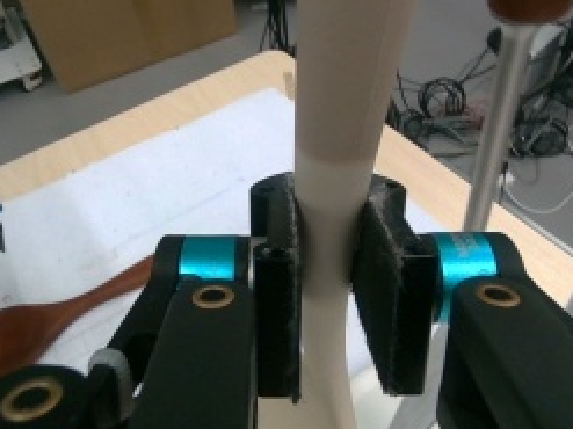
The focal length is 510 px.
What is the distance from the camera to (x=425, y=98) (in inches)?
61.72

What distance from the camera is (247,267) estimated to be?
83 millimetres

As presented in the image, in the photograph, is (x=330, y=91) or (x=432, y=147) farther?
(x=432, y=147)

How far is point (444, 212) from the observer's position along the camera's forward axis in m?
0.47

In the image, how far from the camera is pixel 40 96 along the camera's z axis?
184.0cm

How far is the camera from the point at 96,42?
1780mm

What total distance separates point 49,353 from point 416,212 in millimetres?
339

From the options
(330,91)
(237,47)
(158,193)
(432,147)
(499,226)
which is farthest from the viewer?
(237,47)

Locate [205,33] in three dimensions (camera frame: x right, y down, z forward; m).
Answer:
(-0.324, -0.723, 1.974)

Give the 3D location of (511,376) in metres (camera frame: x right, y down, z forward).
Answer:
(0.025, 0.018, 0.056)

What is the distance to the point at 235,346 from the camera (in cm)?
6.0

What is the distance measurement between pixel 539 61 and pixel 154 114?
4.298ft

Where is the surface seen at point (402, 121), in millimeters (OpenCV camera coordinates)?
(364, -293, 1588)

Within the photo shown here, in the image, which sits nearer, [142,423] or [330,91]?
[142,423]

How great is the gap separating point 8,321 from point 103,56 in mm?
1622

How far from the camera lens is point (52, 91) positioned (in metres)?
1.86

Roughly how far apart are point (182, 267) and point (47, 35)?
1896 millimetres

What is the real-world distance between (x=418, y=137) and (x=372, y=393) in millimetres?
1280

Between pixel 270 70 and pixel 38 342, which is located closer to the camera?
pixel 38 342

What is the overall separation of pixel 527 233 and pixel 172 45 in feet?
5.75

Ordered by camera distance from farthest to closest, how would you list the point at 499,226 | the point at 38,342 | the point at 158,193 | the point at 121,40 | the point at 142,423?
the point at 121,40
the point at 158,193
the point at 499,226
the point at 38,342
the point at 142,423

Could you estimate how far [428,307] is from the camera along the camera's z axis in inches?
3.14

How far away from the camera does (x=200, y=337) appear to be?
61 millimetres
